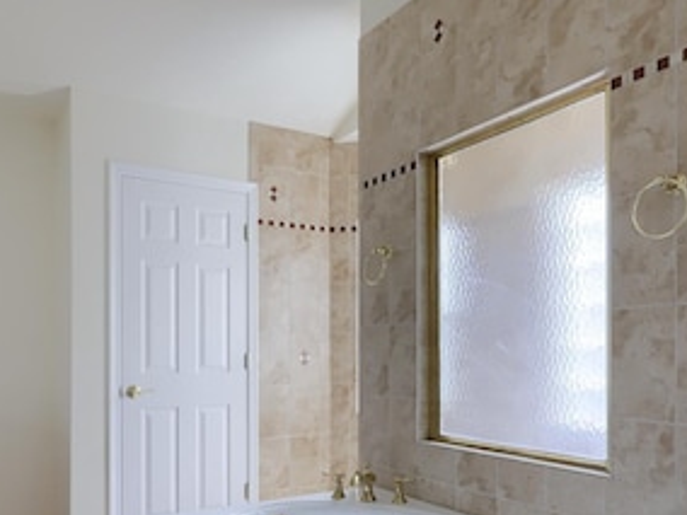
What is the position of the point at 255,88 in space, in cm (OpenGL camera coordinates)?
(-43, 79, -337)

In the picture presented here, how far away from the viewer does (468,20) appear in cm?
225

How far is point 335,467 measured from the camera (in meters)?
3.64

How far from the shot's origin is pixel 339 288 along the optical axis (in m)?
3.84

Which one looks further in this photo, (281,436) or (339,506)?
(281,436)

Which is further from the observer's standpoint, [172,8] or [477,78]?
[172,8]

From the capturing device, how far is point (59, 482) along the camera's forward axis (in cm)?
322

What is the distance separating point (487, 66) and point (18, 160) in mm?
2477

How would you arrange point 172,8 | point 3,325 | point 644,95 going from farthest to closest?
point 3,325, point 172,8, point 644,95

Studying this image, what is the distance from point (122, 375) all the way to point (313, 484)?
1.23 meters

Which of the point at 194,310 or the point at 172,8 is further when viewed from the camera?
the point at 194,310

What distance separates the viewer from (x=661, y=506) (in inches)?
59.4

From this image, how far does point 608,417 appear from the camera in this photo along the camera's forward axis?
1681 mm

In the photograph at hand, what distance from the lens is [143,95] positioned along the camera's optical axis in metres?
3.34

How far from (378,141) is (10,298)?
2067 millimetres

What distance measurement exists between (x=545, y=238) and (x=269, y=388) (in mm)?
1999

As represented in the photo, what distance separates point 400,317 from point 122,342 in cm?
146

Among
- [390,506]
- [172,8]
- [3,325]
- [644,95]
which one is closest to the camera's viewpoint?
[644,95]

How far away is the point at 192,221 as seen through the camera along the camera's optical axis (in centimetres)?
341

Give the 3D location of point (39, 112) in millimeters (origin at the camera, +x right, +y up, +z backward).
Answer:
(-1530, 701, -3460)

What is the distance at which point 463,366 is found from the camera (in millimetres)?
2213

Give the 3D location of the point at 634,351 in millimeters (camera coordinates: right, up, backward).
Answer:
(717, -241, -1630)

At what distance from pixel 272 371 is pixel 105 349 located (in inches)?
35.5
